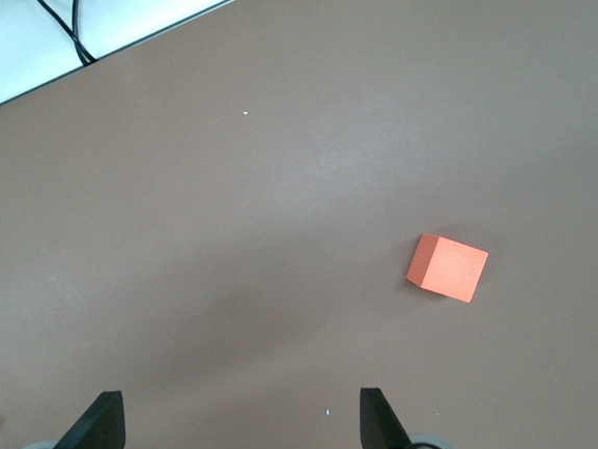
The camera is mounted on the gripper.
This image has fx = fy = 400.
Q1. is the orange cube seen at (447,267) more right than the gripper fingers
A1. yep

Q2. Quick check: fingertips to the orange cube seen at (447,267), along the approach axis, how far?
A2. I'd say 11.4in.

